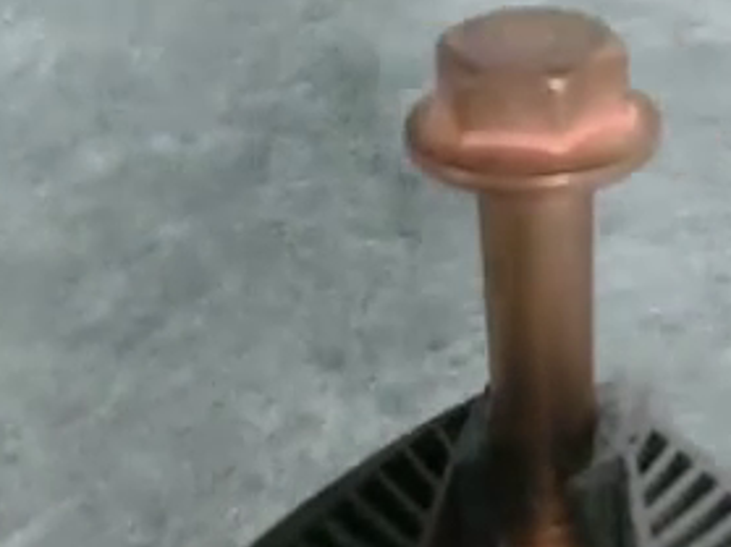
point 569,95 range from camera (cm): 10.3
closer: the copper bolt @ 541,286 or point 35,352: copper bolt @ 541,286
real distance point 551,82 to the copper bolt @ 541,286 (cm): 2.2
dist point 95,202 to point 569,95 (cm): 18.3
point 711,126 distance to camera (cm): 24.4
